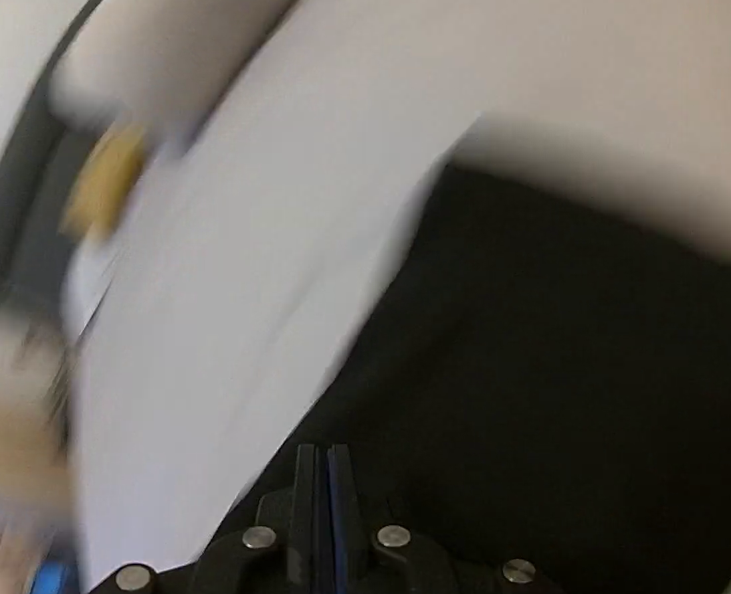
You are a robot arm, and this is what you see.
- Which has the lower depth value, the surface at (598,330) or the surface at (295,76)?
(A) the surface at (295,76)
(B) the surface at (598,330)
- (B)
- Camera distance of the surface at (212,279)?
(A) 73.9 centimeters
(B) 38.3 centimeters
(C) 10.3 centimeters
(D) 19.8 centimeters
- (B)
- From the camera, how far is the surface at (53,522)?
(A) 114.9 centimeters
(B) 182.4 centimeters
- (A)
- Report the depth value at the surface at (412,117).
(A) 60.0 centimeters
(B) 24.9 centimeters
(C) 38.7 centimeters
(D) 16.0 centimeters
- (B)
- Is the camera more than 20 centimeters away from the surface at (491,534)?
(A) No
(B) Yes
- (A)
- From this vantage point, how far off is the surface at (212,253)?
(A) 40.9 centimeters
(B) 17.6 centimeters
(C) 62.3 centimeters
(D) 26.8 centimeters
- (A)
